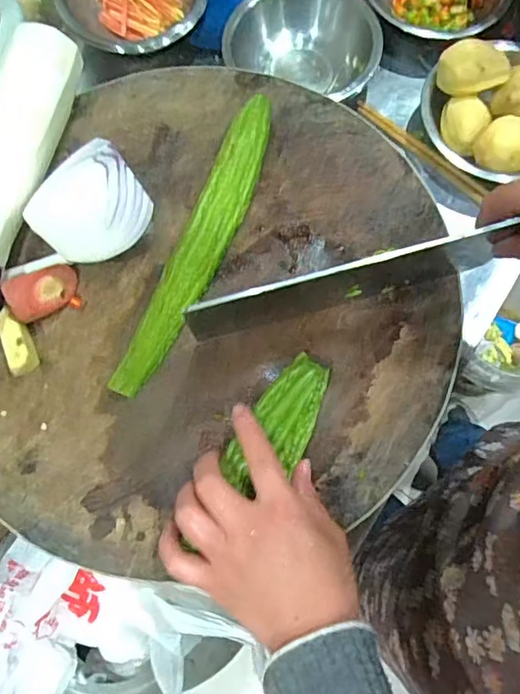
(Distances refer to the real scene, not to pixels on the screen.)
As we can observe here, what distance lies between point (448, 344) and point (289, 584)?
215 millimetres

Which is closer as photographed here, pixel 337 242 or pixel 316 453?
pixel 316 453

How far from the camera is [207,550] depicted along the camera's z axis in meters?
0.323

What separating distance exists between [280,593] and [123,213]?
10.93 inches

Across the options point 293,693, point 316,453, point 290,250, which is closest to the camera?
point 293,693

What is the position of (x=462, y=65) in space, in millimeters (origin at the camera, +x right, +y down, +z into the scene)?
(191, -266, 504)

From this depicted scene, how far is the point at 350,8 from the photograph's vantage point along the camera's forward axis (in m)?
0.570

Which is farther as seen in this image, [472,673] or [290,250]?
[290,250]

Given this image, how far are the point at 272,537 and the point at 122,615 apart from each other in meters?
0.294

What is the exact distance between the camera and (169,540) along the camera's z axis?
0.338 m

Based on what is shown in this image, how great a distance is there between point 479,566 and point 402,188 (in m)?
0.293

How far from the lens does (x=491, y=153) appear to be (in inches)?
19.34

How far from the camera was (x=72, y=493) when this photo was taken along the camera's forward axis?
37.8cm

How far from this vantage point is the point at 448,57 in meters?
0.507

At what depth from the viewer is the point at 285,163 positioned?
454 millimetres

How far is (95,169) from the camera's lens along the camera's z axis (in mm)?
379

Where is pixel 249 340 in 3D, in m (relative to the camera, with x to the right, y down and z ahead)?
(-0.008, -0.005, 0.412)

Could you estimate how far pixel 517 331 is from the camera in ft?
4.078

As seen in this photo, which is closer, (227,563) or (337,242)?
(227,563)

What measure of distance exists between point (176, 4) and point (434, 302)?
17.42 inches

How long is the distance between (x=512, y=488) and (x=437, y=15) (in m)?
0.512

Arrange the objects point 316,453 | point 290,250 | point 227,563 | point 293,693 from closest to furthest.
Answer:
point 293,693 → point 227,563 → point 316,453 → point 290,250

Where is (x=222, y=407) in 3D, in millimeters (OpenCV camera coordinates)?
(-28, 45, 397)
